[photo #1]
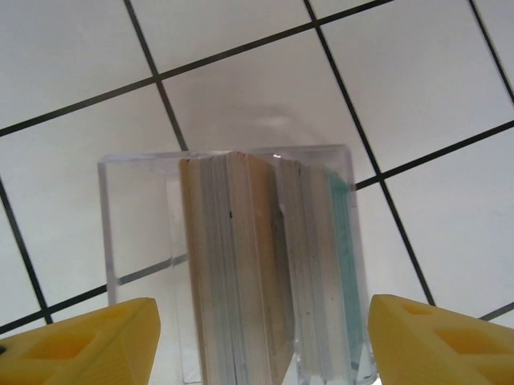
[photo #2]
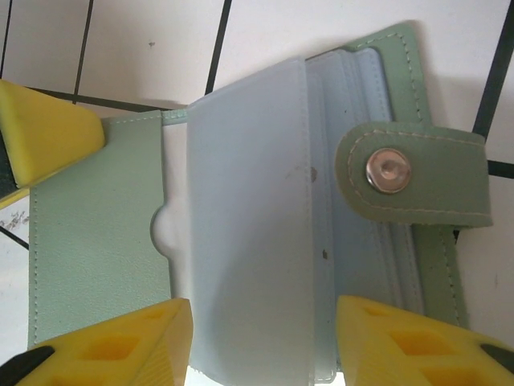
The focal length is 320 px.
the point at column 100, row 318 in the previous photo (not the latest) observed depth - 7.6 cm
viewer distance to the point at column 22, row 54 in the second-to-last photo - 17.6 cm
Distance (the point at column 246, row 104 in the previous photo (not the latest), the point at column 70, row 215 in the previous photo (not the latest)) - 11.6 cm
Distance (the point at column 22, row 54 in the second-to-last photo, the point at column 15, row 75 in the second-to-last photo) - 1.3 cm
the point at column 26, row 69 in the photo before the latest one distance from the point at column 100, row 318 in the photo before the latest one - 16.8 cm
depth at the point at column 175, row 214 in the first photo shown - 17.6 cm
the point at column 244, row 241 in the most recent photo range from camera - 10.1 cm
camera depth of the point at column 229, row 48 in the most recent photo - 13.1 cm
